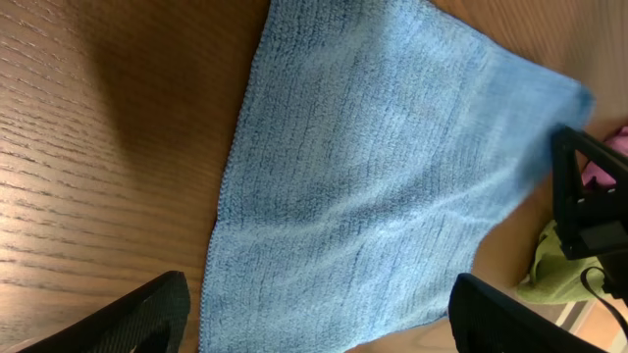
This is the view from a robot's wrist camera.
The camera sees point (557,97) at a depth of 363 mm.
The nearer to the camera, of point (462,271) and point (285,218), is point (285,218).
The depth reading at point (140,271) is 167 mm.
